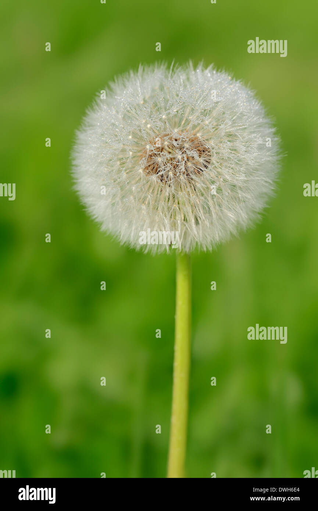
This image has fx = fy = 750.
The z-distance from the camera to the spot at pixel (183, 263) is 15.8 cm.
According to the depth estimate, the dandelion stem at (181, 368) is 15.8 cm from the camera.
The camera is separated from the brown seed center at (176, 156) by 15.9 cm.
